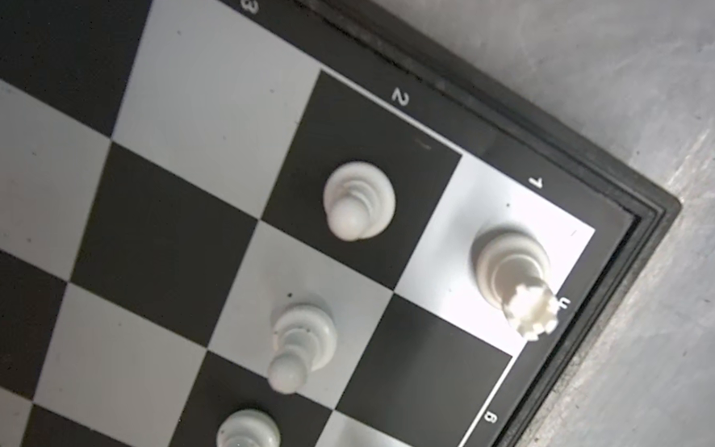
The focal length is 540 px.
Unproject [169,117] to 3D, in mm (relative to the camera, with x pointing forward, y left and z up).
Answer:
(134, 40, 21)

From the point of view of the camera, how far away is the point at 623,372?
0.15 metres

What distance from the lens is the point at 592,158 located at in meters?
0.12

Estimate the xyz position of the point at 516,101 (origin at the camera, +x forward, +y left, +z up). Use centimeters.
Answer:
(12.1, -3.6, 2.5)

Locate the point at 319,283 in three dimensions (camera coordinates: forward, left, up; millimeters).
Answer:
(137, 8, -15)

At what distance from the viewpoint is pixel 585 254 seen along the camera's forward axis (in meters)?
0.13

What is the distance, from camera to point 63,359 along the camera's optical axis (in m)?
0.15

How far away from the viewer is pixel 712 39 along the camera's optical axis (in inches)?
5.14

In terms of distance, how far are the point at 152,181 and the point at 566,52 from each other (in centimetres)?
10.4

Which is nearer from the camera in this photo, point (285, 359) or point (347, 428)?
point (285, 359)

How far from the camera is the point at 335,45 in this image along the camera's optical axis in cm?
12.5

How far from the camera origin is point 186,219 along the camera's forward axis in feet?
0.45

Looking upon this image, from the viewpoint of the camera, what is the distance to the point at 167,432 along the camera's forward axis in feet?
0.50

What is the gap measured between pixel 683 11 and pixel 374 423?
0.412 ft

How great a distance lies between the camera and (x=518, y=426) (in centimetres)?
13.6

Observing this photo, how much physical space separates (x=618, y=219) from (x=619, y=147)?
0.081 feet

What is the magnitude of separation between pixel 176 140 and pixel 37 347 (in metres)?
0.07

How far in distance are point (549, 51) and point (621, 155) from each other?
31mm

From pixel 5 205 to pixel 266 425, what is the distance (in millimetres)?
78

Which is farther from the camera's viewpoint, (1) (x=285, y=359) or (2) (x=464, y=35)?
(2) (x=464, y=35)
